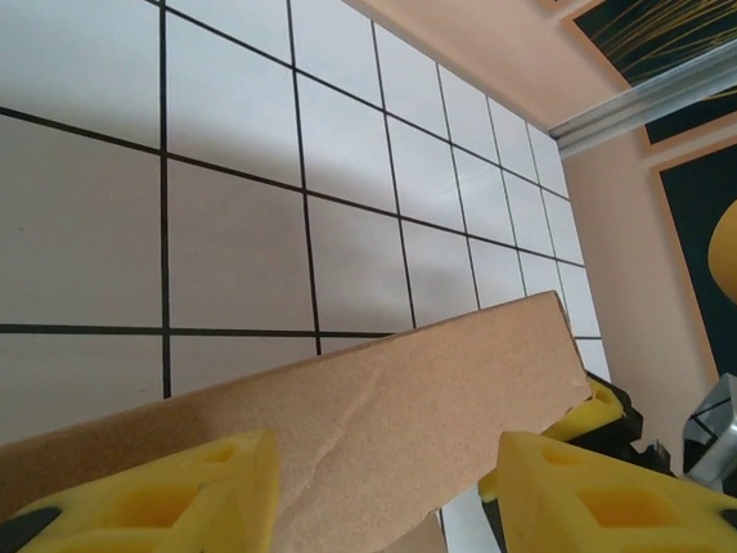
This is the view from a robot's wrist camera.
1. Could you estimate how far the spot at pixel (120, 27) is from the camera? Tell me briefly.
Close to 285 mm.
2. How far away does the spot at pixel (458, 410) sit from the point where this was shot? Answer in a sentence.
It's about 159 mm away.
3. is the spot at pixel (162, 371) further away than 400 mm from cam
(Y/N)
N.
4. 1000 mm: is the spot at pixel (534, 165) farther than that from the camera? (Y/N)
N.
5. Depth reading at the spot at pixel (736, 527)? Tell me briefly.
Looks like 60 mm.
